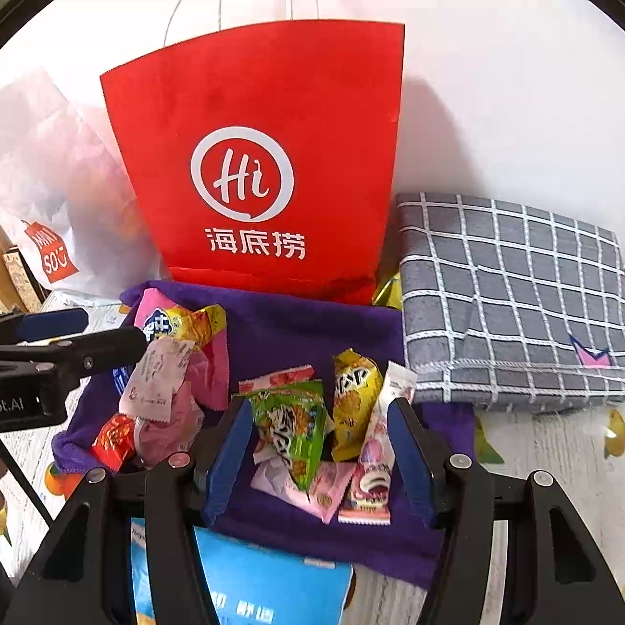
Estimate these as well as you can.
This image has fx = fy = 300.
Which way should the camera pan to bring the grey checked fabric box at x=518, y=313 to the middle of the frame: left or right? Right.
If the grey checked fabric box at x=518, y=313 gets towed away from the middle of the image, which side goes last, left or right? Left.
